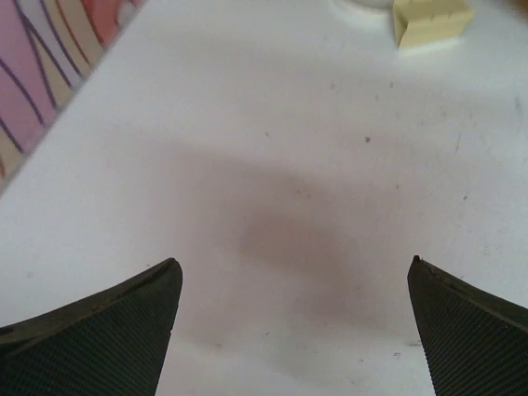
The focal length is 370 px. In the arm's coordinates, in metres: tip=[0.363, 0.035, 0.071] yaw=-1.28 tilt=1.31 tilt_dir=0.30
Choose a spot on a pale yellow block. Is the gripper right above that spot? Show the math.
Pale yellow block: at (430, 20)
Where the gripper would land: (296, 301)
Error right in the picture: about 0.097 m
Error up in the picture: about 0.196 m
Picture right, in the arm's axes = (cos(yaw), sin(yaw)) = (cos(-1.28), sin(-1.28)) = (0.287, -0.958)
Picture up, in the arm's axes = (-sin(yaw), cos(yaw)) = (0.958, 0.287)
Move = error right * picture right + error up * picture up = 0.097 * (0.287, -0.958) + 0.196 * (0.958, 0.287) = (0.216, -0.037) m
New position = tip + move = (0.363, 0.035) + (0.216, -0.037) = (0.579, -0.002) m
Length of the move = sqrt(0.216^2 + (-0.037)^2) = 0.219 m
Lined up (within 0.02 m)? 0.219 >= 0.02, so no
